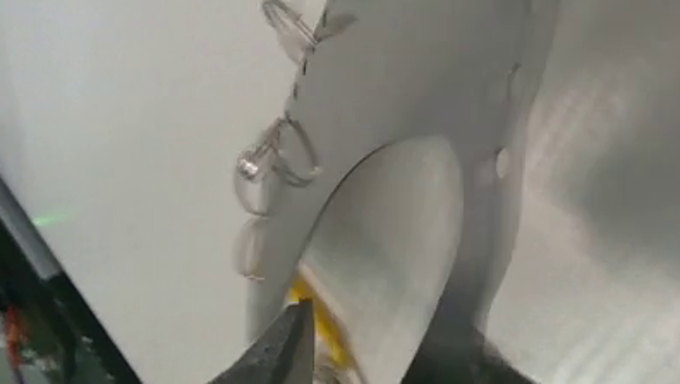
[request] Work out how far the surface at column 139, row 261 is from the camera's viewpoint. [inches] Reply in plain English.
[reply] It's about 13.5 inches away.
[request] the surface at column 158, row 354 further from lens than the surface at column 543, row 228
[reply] yes
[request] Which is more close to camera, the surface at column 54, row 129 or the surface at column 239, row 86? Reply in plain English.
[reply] Should be the surface at column 239, row 86.
